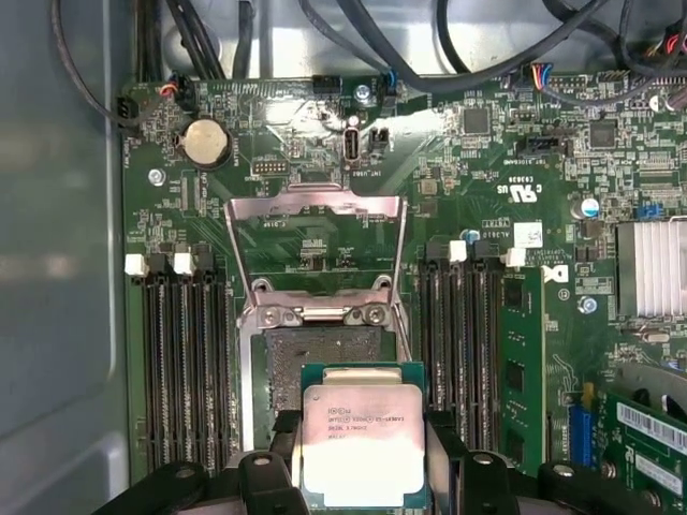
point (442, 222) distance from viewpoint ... 0.19 m
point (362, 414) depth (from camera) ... 0.15 m
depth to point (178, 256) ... 0.18 m
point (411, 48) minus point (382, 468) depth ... 0.06 m
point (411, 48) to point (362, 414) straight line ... 0.17 m
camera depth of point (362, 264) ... 0.19 m
